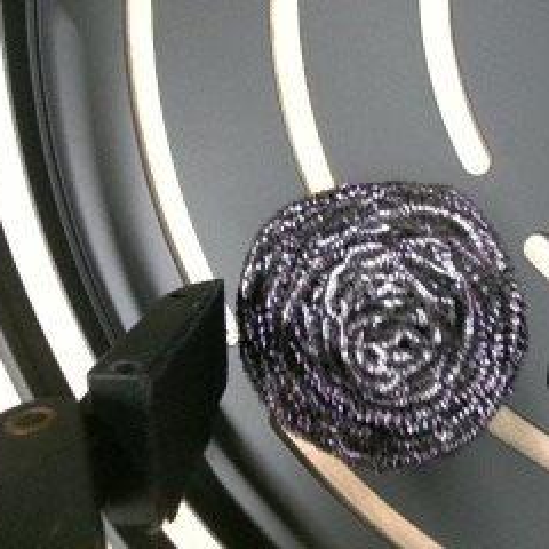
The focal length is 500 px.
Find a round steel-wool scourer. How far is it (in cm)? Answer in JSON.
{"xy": [378, 298], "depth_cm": 8.7}
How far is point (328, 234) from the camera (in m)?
0.081
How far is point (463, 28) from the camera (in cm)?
13.1
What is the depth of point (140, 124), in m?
0.136
